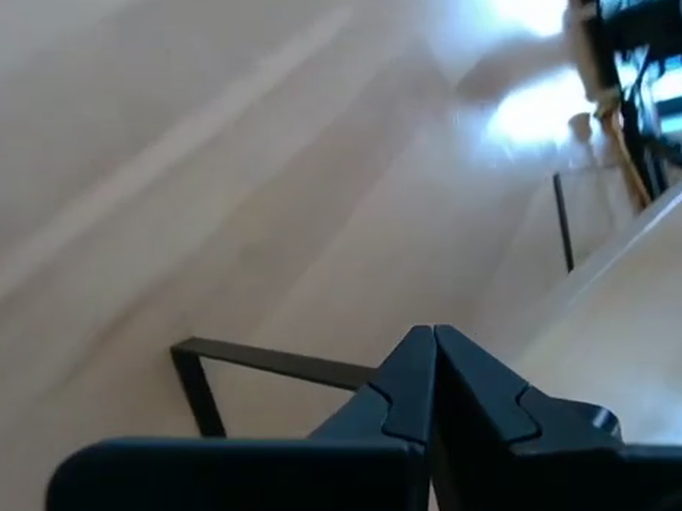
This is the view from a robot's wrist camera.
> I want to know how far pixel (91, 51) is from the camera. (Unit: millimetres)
Pixel (91, 51) lies at roughly 198mm from the camera.
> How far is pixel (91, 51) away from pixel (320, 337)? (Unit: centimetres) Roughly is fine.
Measured point to point, pixel (91, 51) and pixel (320, 337) are 17cm apart.
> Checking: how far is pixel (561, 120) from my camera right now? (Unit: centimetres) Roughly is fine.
The estimated depth of pixel (561, 120) from the camera is 50cm.
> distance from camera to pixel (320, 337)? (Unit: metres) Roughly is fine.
The z-distance from the camera to pixel (320, 337) is 0.27m.
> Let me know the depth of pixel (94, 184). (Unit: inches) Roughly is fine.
The camera is separated from pixel (94, 184) by 8in.
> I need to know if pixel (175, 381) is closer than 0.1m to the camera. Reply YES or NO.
NO
